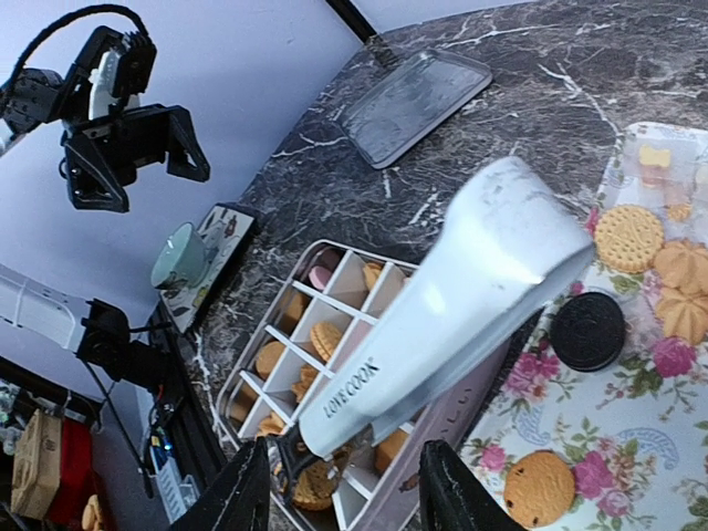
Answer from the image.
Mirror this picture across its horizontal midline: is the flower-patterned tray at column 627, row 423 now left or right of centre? Right.
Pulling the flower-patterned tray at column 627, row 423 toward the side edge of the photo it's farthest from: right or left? Left.
